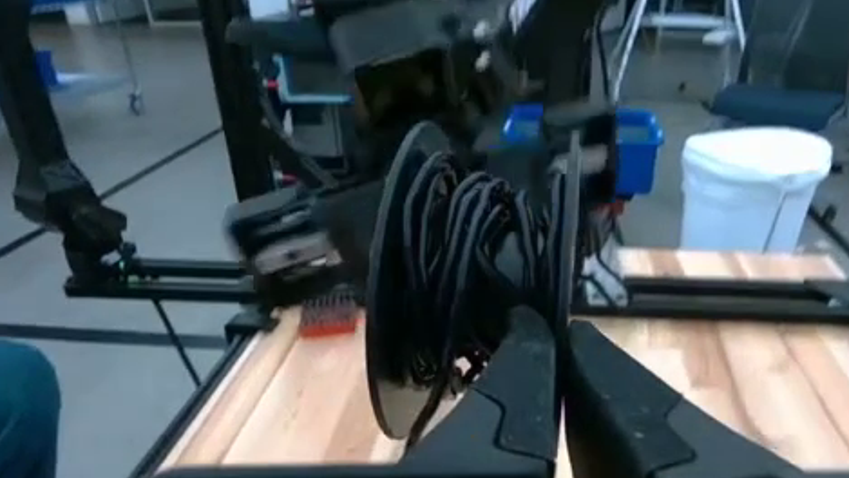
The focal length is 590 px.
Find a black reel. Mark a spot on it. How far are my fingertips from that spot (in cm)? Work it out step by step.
Where the fingertips would meet: pixel (559, 340), depth: about 10.9 cm
Black reel: pixel (473, 247), depth: about 12.8 cm
Forward = object depth - fingertip depth = 12.8 - 10.9 = 1.9 cm
Right of the fingertips: about -1.7 cm
Down from the fingertips: about -1.7 cm
Total distance = sqrt(forward^2 + right^2 + down^2) = sqrt(1.9^2 + (-1.7)^2 + (-1.7)^2) = 3.1 cm
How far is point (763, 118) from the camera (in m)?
2.461
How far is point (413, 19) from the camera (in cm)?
25.8
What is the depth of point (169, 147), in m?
3.456
